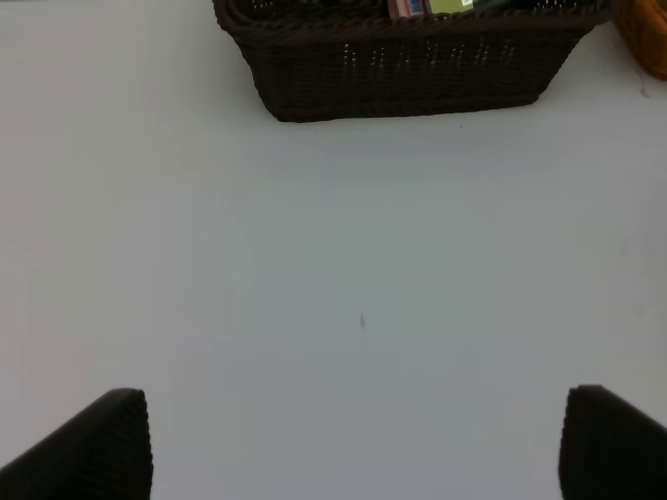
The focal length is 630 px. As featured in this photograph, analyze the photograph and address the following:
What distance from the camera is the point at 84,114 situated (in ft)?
1.75

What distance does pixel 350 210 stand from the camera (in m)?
0.47

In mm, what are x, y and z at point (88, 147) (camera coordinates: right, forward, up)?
(-195, 510, 80)

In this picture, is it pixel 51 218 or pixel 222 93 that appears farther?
pixel 222 93

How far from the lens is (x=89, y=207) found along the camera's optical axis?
47.5 cm

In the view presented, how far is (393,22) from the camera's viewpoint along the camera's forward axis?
44.3cm

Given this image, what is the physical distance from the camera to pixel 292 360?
0.40 m

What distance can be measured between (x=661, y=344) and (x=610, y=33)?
12.54 inches

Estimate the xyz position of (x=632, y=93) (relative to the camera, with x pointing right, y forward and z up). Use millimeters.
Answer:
(252, 539, 130)

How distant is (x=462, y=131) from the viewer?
515 mm

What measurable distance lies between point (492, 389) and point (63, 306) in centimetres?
28.2

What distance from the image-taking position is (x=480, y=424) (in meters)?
0.37

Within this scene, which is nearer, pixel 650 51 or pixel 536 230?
pixel 536 230

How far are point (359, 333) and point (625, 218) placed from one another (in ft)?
0.71

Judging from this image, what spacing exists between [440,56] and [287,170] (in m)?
0.14

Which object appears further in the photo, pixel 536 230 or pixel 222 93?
pixel 222 93

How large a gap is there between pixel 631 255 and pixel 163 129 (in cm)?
36.8

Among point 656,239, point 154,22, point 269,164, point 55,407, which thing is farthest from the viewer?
point 154,22

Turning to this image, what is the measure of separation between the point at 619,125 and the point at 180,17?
0.41 meters

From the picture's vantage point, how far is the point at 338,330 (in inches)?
16.19

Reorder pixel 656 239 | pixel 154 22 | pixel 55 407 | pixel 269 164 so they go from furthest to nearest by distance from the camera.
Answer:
pixel 154 22, pixel 269 164, pixel 656 239, pixel 55 407

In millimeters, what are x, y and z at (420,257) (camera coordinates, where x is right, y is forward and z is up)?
(61, 443, -8)

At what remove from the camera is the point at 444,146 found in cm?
50.6
